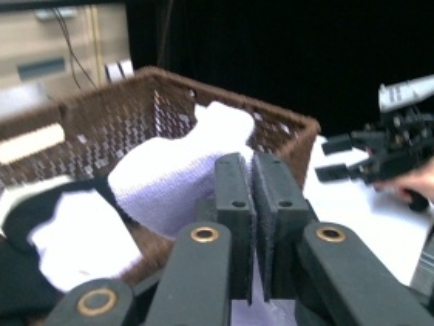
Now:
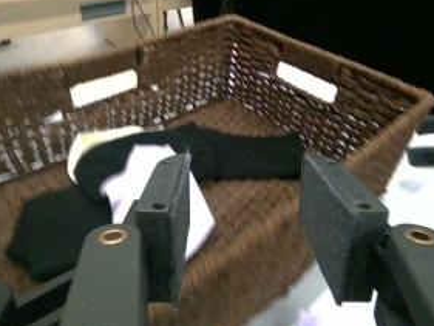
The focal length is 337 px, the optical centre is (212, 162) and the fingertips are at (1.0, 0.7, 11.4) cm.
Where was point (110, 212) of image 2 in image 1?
[38, 260]
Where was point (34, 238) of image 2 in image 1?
out of view
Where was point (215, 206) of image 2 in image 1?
[144, 241]
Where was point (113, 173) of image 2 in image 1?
[41, 222]
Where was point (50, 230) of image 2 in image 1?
out of view
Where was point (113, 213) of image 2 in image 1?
[41, 260]
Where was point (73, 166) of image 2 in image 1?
[1, 220]
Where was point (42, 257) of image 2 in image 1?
out of view
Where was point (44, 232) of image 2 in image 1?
out of view
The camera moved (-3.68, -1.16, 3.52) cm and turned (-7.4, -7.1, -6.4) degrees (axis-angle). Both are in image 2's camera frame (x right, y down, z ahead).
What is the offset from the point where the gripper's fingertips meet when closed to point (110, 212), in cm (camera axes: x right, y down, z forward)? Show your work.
Same point in image 1: (38, 260)
Lens distortion: small, but the parallax is too slight for a reliable depth
Depth by eye ≈ 30.5 cm
Right of the camera = (x − centre x) × depth / focal length = (110 − 212) × 30.5 / 337 = -9.2 cm
Down from the camera = (y − centre y) × depth / focal length = (212 − 162) × 30.5 / 337 = 4.5 cm
Offset = (right, down, depth) − fingertips = (-9.2, 4.5, 30.5) − (1.0, 0.7, 11.4) = (-10.2, 3.8, 19.1) cm
Is that point where the fingertips would close? no
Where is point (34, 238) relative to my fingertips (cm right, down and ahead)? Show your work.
Same point in image 1: out of view, so can't triangulate
Depth by eye ≈ 27.4 cm
Right of the camera ≈ -14.6 cm
Down from the camera ≈ 6.3 cm
Offset = (right, down, depth) − fingertips = (-14.6, 6.3, 27.4) − (1.0, 0.7, 11.4) = (-15.6, 5.6, 16.0) cm
Is that point where the fingertips would close? no
